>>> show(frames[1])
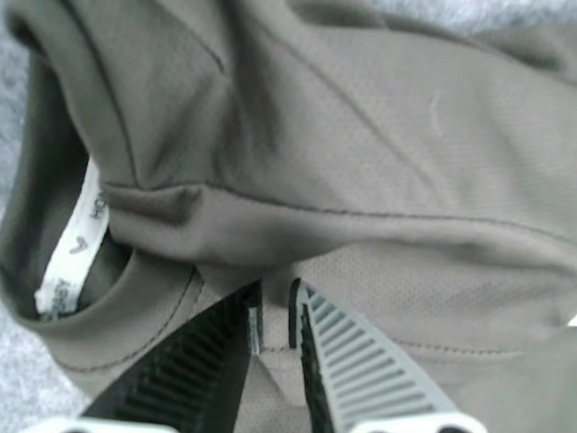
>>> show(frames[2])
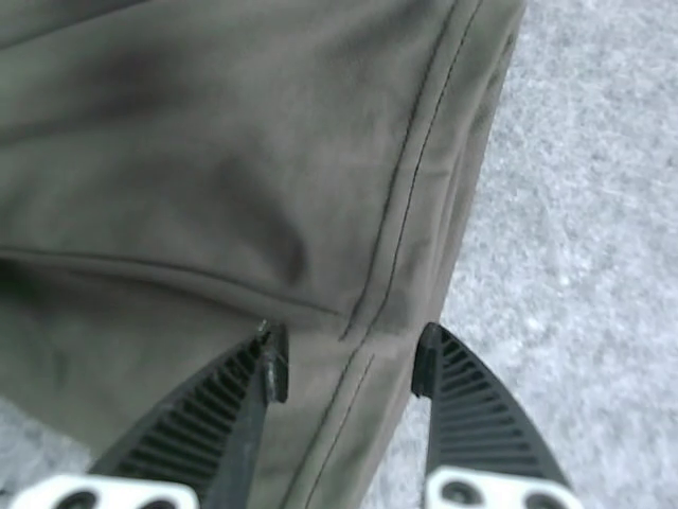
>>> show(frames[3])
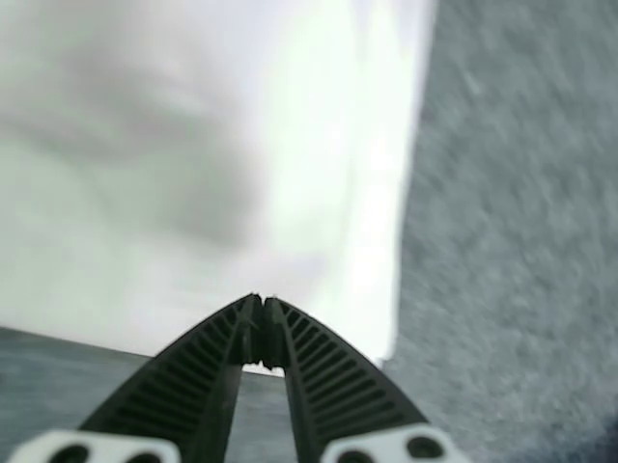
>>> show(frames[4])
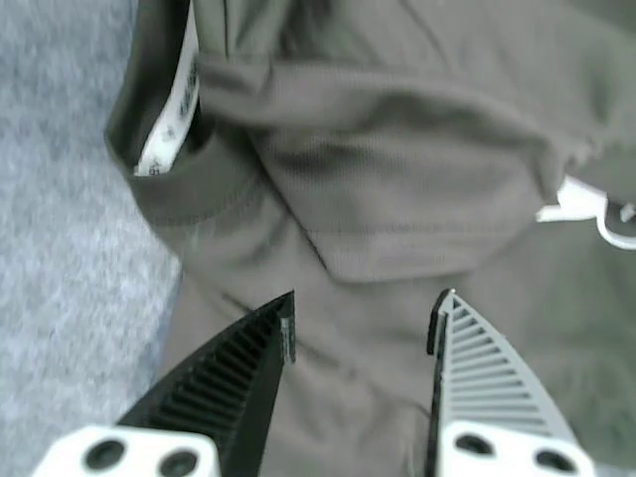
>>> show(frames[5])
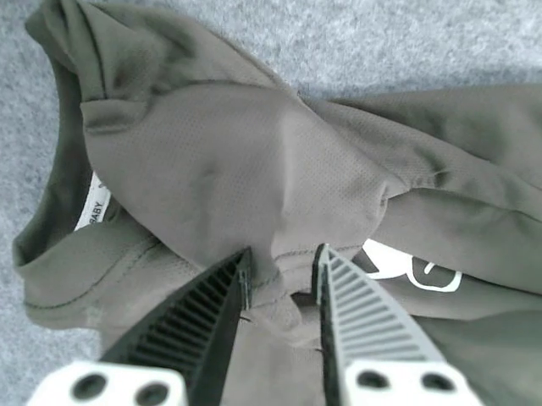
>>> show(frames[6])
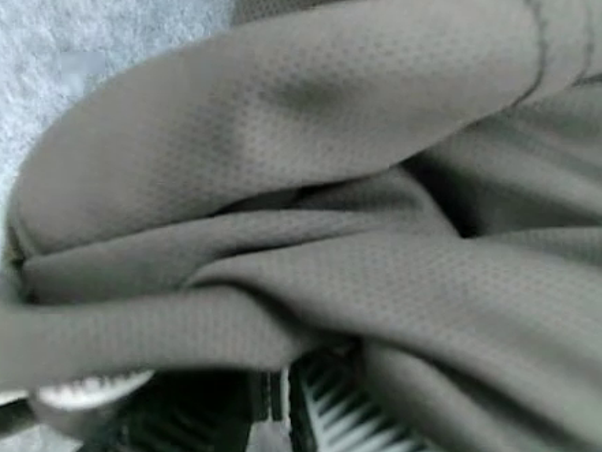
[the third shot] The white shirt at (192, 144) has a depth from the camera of fifteen centimetres.
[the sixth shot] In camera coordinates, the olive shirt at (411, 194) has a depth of thirteen centimetres.
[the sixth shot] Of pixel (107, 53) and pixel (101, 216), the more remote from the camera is pixel (107, 53).
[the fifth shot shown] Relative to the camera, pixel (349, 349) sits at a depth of eight centimetres.
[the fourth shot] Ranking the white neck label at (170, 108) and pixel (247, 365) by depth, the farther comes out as the white neck label at (170, 108).
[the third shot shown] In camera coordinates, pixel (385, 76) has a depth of fifteen centimetres.
